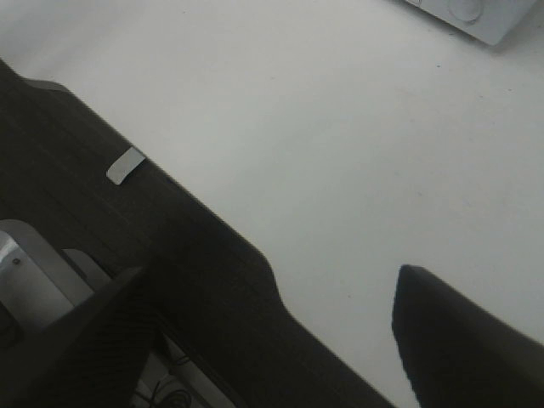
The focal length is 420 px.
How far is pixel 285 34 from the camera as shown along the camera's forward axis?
0.491 m

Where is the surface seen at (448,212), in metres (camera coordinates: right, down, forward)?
(0.162, 0.022, 0.393)

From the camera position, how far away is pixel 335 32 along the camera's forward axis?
19.13 inches

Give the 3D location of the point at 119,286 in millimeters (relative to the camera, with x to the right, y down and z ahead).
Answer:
(-36, 24, 102)

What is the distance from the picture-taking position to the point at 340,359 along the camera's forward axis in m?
0.355

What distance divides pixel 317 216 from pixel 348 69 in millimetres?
174

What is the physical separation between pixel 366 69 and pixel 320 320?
269 mm

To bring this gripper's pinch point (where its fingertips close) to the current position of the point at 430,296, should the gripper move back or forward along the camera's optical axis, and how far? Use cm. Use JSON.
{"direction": "back", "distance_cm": 2.2}

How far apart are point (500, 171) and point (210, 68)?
31.8 cm

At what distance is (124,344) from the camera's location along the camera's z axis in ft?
0.328

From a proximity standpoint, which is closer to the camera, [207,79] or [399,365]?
[399,365]

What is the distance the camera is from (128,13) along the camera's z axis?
52.0 centimetres

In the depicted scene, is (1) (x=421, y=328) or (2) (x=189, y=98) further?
(2) (x=189, y=98)

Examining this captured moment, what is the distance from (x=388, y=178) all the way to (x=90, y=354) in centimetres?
36.2

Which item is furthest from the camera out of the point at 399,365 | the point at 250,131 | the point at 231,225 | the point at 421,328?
the point at 250,131

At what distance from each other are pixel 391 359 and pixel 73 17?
1.694ft

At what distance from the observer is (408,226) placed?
0.390 meters

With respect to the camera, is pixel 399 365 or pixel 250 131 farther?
pixel 250 131

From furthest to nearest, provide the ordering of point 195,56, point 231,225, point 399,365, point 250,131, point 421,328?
point 195,56 > point 250,131 > point 231,225 > point 399,365 > point 421,328

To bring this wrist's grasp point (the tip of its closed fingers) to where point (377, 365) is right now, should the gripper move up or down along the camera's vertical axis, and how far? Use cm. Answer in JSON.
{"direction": "down", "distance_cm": 11.2}

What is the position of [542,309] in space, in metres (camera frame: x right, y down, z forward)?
(0.223, 0.101, 0.353)

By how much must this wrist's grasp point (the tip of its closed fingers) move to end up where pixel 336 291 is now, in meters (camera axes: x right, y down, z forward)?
(0.056, 0.060, 0.251)

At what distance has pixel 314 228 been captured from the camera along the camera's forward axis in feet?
1.301

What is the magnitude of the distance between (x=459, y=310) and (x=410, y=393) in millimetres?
288

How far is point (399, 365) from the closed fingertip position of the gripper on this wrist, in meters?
0.271

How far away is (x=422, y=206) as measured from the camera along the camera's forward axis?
39.7 centimetres

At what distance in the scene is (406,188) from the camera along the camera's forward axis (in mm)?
405
